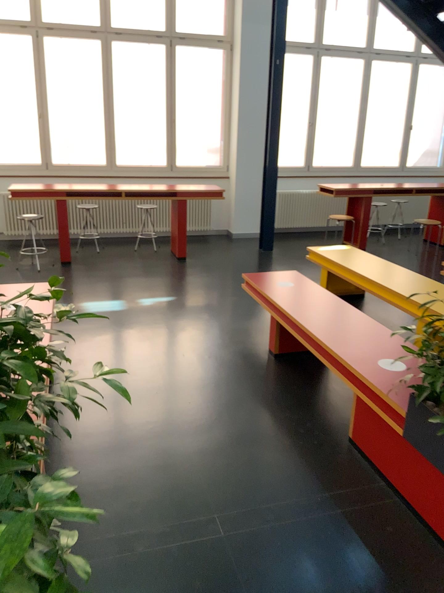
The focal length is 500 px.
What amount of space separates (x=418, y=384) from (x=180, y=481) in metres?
1.16

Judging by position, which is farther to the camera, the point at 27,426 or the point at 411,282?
the point at 411,282

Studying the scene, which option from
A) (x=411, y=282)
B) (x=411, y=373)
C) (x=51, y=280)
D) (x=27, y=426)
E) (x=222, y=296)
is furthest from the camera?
(x=222, y=296)

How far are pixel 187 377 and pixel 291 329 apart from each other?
768mm

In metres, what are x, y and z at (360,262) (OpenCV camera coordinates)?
(1.32, -0.27, 4.70)

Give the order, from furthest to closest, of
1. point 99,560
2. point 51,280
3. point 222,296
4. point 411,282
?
1. point 222,296
2. point 411,282
3. point 99,560
4. point 51,280

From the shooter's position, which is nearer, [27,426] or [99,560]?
[27,426]

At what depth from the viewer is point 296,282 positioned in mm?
3879

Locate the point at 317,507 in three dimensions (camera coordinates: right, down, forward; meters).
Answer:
(0.43, 0.97, 2.21)

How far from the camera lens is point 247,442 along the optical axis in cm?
265

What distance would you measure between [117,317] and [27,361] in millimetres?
3133

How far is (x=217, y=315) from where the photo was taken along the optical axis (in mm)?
4406

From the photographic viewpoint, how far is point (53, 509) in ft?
2.95

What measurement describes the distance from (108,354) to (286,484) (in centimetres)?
179

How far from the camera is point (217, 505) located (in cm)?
220

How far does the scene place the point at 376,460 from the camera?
2426mm

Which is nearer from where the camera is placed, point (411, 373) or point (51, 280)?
point (51, 280)

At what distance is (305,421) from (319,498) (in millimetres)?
617

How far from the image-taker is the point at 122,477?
92.1 inches

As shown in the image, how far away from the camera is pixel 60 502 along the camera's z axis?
98cm

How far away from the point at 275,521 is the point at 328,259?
304 cm

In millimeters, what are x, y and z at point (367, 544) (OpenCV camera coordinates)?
(598, 1035, 2021)

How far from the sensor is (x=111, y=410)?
2.89 meters
